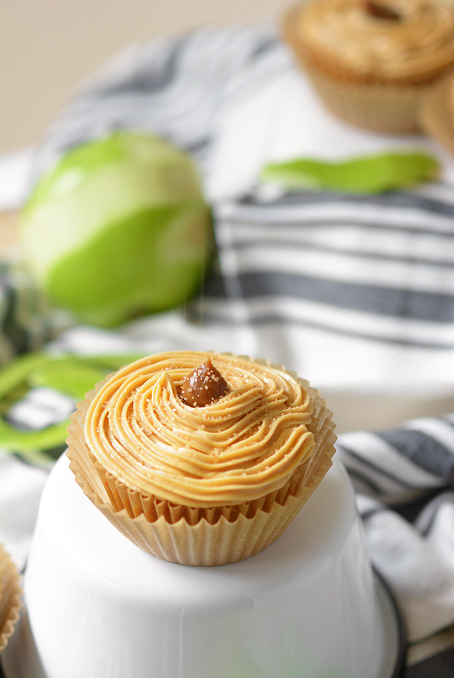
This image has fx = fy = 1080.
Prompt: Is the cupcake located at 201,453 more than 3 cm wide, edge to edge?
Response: Yes.

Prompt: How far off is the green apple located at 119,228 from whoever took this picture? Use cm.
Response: 44.5 cm.

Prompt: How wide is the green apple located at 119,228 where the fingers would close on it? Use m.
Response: 0.079 m.

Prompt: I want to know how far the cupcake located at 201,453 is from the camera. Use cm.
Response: 26.9 cm.

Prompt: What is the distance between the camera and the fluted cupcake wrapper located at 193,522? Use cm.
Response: 26.6 cm.

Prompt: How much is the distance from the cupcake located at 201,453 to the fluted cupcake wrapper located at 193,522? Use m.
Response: 0.017 m.

